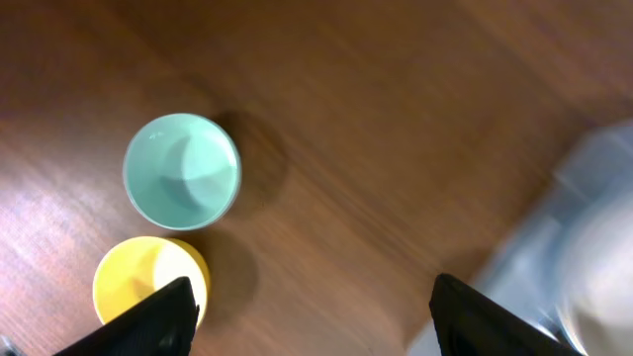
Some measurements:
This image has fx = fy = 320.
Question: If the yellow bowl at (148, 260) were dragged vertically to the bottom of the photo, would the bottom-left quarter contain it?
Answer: yes

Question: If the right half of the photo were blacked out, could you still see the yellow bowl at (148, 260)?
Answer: yes

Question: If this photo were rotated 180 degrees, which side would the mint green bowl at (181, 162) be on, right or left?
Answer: right

